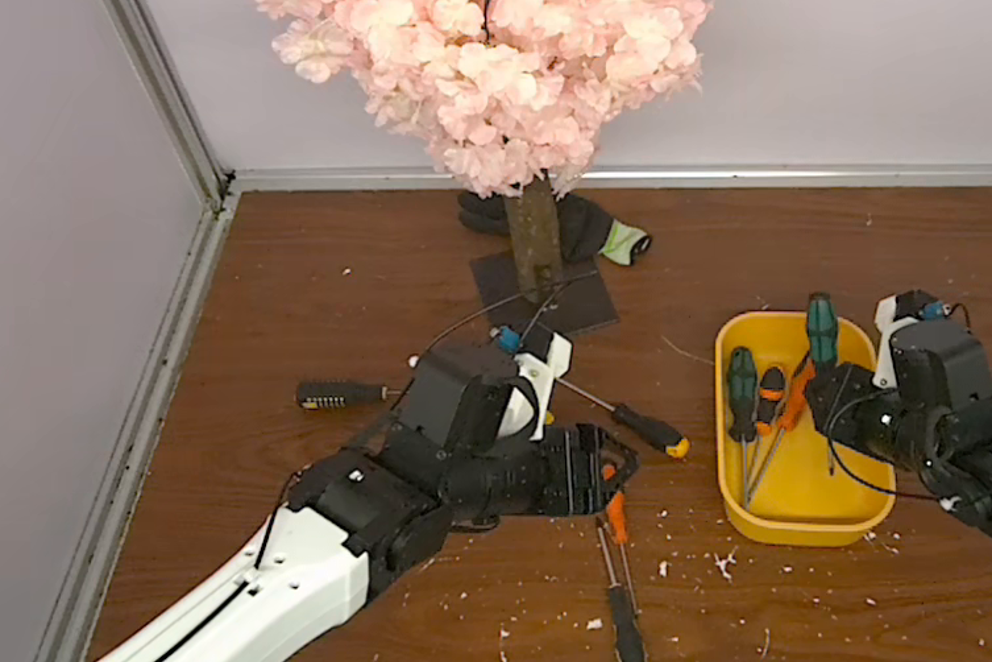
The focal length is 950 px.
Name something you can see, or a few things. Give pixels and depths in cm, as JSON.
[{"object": "small orange black screwdriver", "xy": [768, 393], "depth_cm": 100.2}, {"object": "black green work glove", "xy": [588, 232], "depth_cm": 115.3}, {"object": "black yellow stubby screwdriver", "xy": [312, 398], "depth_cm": 100.4}, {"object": "black screwdriver yellow cap", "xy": [680, 446], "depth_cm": 96.6}, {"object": "dark metal tree base plate", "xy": [582, 302], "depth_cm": 111.3}, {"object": "black yellow-striped screwdriver", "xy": [634, 658], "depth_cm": 83.2}]
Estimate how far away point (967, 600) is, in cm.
88.5
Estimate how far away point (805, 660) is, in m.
0.856
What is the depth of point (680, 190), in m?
1.218
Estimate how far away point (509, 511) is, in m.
0.690
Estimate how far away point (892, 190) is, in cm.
122.1
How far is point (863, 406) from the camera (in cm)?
78.6
